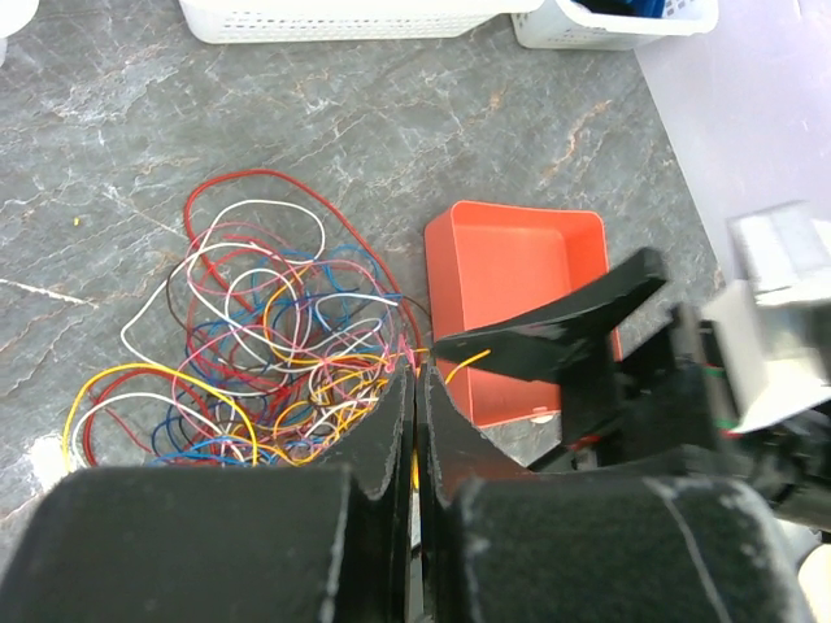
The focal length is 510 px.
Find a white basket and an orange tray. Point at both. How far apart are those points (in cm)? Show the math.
White basket: at (561, 25), depth ≈ 52.5 cm
Orange tray: at (500, 260), depth ≈ 53.3 cm
Difference across the image ≈ 25.3 cm
Depth difference = 53.3 − 52.5 = 0.8 cm
Distance = √(difference across the image² + depth difference²) = √(25.3² + 0.8²) = 25.3 cm
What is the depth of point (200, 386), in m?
0.387
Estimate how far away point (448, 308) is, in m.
0.456
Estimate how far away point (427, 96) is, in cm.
52.4
